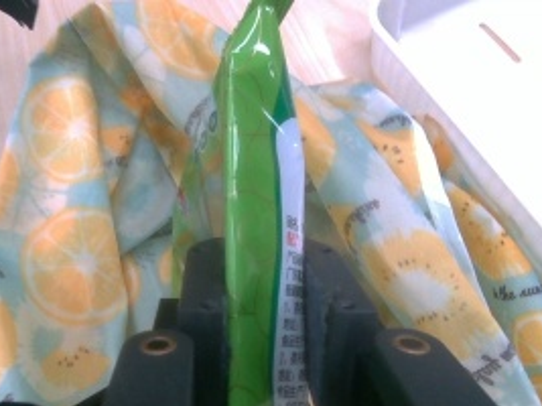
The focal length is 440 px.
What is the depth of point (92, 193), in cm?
19.3
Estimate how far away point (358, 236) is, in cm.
15.0
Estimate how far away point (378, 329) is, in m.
0.075
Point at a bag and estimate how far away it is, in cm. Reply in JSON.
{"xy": [252, 268], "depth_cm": 8.2}
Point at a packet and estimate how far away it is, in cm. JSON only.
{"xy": [256, 232], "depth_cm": 8.2}
